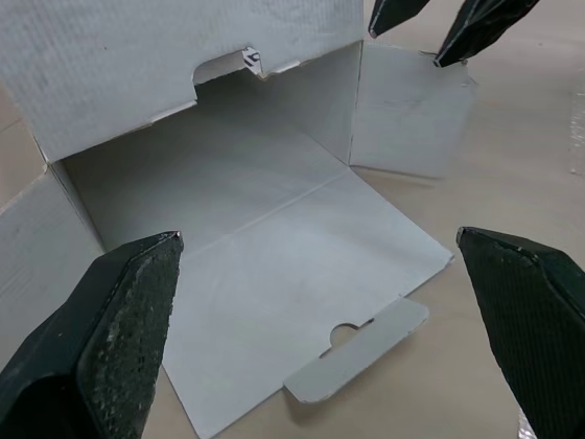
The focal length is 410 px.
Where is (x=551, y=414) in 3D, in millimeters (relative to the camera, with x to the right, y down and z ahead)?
(44, 33, 68)

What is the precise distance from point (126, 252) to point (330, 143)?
0.195 meters

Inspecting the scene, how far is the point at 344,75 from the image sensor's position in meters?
0.217

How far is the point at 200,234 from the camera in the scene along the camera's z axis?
0.713ft

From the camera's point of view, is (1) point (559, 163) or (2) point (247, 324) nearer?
(2) point (247, 324)

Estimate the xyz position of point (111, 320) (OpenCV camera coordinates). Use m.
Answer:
(-0.028, 0.015, 0.063)

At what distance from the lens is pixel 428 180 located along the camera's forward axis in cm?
24.2

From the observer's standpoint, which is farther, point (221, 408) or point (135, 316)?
point (221, 408)

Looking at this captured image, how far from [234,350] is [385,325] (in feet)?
0.214

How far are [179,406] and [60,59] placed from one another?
12.8 cm

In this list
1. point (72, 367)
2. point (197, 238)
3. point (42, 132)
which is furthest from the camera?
point (197, 238)

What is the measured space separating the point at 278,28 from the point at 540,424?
154mm

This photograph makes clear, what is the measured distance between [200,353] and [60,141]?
98 millimetres

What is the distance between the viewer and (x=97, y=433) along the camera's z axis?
2.33 inches

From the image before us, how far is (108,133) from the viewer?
14.8 cm

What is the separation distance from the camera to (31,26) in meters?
0.118

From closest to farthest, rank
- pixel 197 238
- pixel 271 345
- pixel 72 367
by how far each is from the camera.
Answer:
pixel 72 367
pixel 271 345
pixel 197 238

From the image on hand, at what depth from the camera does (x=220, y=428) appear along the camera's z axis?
15.2 cm

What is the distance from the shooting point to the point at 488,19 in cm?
16.3

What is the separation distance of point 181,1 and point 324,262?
127 mm

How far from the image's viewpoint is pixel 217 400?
6.26 inches

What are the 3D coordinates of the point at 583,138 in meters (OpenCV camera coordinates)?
(0.199, -0.055, 0.272)

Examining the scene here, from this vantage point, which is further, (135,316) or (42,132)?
(42,132)
